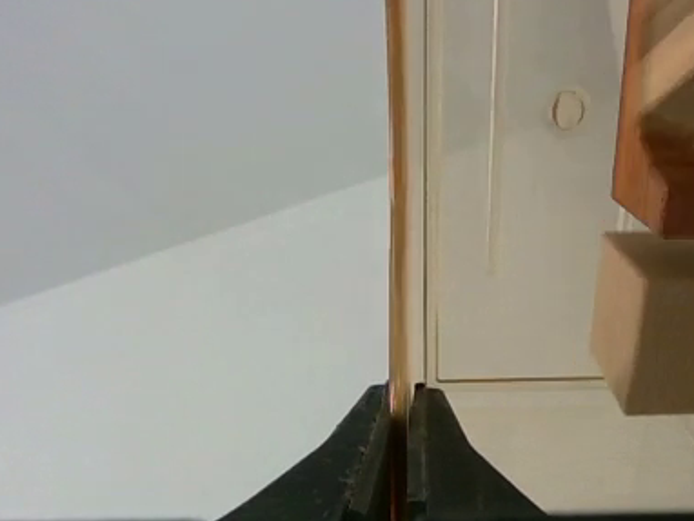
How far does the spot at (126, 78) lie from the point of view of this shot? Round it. 78 centimeters
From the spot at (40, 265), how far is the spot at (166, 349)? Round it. 26 centimeters
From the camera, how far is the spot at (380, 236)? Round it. 86 centimeters
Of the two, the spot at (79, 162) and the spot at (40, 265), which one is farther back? the spot at (40, 265)
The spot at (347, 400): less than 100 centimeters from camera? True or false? true
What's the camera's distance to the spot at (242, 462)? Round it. 76 centimeters
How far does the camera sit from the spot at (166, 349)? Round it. 88 centimeters
